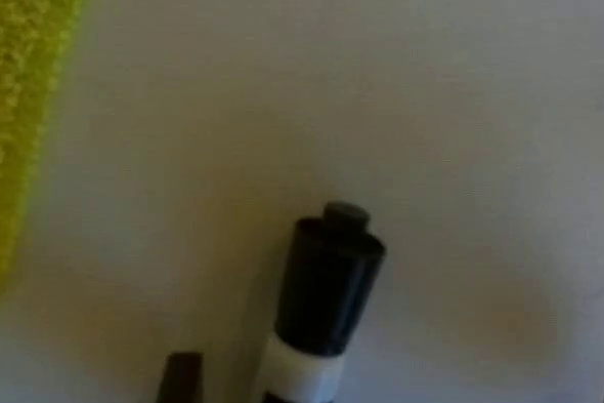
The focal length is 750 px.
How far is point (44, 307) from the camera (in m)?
0.164
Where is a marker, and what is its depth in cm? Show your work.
Pixel: (337, 251)
Opposite edges: (269, 338), (342, 362)
Size in the image = √((342 - 269)² + (362 - 338)²) = 77 px
Real size ≈ 1.6 cm
Distance from the camera = focal length · real size / size in the image = 750 · 1.6 / 77 = 15.6 cm
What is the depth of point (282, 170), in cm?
15.4
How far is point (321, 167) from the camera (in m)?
0.154
